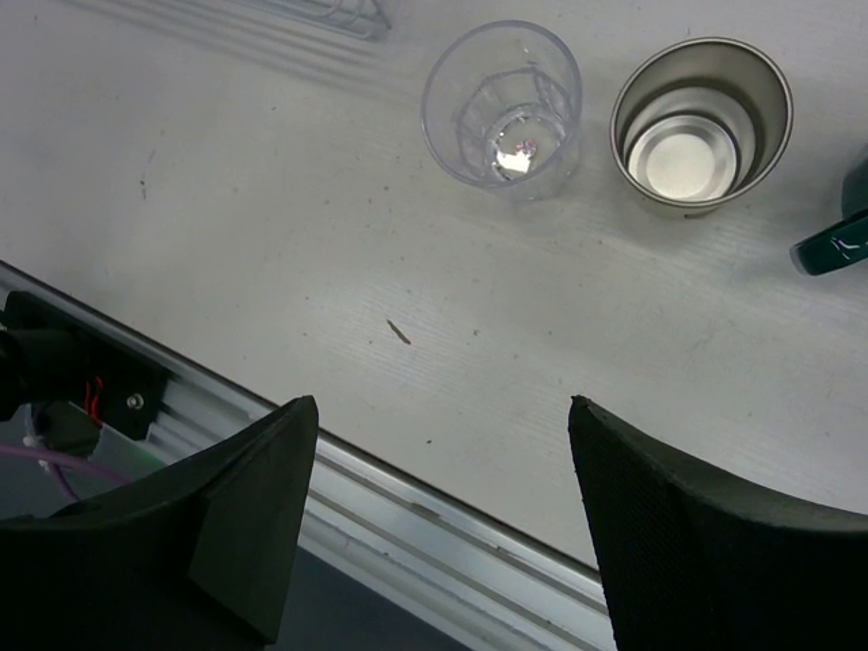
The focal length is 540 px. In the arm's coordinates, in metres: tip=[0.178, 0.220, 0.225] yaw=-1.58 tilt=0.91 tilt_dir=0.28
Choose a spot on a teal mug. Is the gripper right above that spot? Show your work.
Teal mug: at (836, 247)
Going straight down, the gripper lands at: (555, 356)
Error right in the image ≈ 0.127 m
Error up in the image ≈ 0.051 m
Image right, in the arm's axes = (cos(yaw), sin(yaw)) = (cos(-1.58), sin(-1.58)) = (-0.009, -1.000)
Image up, in the arm's axes = (-sin(yaw), cos(yaw)) = (1.000, -0.009)
Move = error right · image right + error up · image up = 0.127 · (-0.009, -1.000) + 0.051 · (1.000, -0.009) = (0.050, -0.127) m
New position = tip + move = (0.178, 0.220) + (0.050, -0.127) = (0.228, 0.093) m
Length of the move = √(0.050² + (-0.127)²) = 0.136 m
Lined up (within 0.02 m)? 0.136 ≥ 0.02, so no
